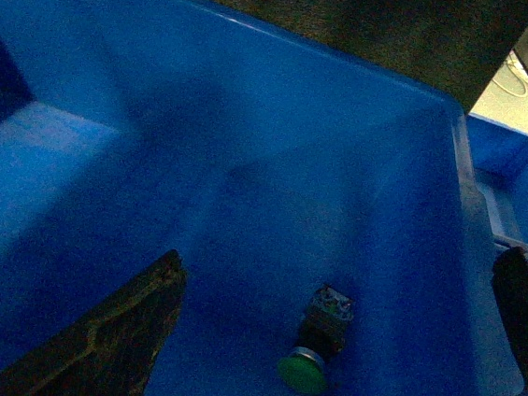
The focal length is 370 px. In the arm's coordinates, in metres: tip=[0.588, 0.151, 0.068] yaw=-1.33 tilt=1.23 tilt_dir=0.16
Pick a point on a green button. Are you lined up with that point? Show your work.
Green button: at (317, 345)
Where the gripper would land if lowered straight down: below the image
Error right in the image ≈ 0.040 m
Error up in the image ≈ 0.032 m
Image right, in the arm's axes = (cos(yaw), sin(yaw)) = (cos(-1.33), sin(-1.33)) = (0.238, -0.971)
Image up, in the arm's axes = (-sin(yaw), cos(yaw)) = (0.971, 0.238)
Move = error right * image right + error up * image up = 0.040 * (0.238, -0.971) + 0.032 * (0.971, 0.238) = (0.041, -0.031) m
Target = tip + move = (0.588, 0.151) + (0.041, -0.031) = (0.629, 0.120) m
Length of the move = sqrt(0.041^2 + (-0.031)^2) = 0.051 m
Lined up (within 0.02 m)? 0.051 >= 0.02, so no
